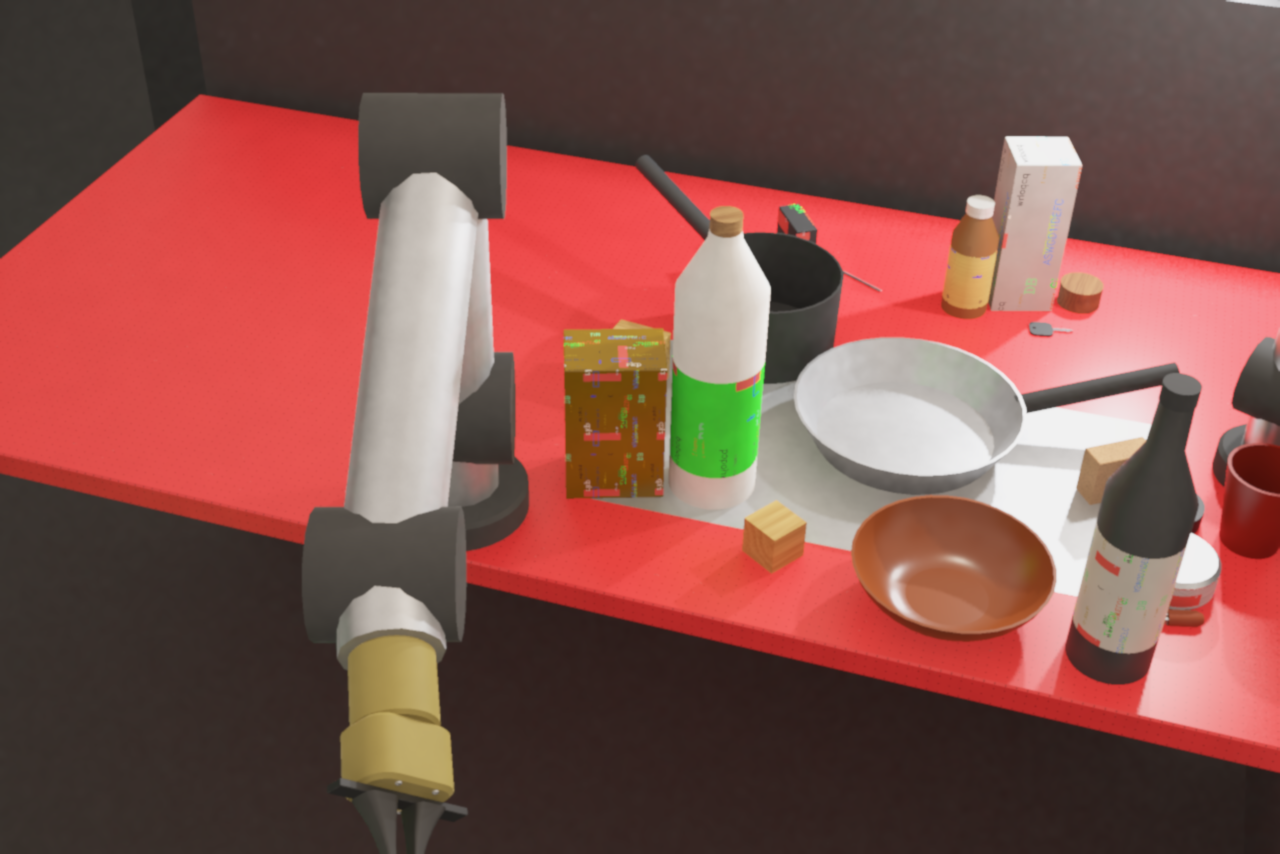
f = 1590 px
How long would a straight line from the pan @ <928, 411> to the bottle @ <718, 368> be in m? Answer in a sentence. Between the pan @ <928, 411> and the bottle @ <718, 368>, the distance is 0.33 meters.
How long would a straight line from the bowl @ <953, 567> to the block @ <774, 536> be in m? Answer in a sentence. Between the bowl @ <953, 567> and the block @ <774, 536>, the distance is 0.18 meters.
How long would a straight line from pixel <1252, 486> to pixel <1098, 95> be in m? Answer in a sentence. Between pixel <1252, 486> and pixel <1098, 95>, the distance is 0.59 meters.
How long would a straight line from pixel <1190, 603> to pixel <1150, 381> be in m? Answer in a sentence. Between pixel <1190, 603> and pixel <1150, 381>, the distance is 0.29 meters.
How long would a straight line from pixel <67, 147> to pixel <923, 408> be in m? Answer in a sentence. Between pixel <67, 147> and pixel <923, 408>, the distance is 2.79 meters.
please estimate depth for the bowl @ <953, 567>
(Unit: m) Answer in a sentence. From the lens, the bowl @ <953, 567> is about 1.52 meters away.
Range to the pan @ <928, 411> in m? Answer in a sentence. From the lens, the pan @ <928, 411> is about 1.71 meters away.
